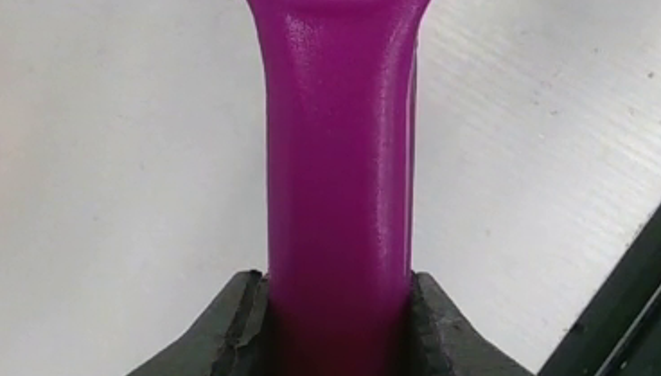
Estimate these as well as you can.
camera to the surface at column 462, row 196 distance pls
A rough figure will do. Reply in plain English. That's 15 in.
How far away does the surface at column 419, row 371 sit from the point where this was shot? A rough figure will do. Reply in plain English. Estimated at 4 in.
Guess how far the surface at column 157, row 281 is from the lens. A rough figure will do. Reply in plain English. Estimated at 16 in.
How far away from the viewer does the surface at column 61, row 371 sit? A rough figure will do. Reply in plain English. The camera is 17 in from the surface at column 61, row 371.
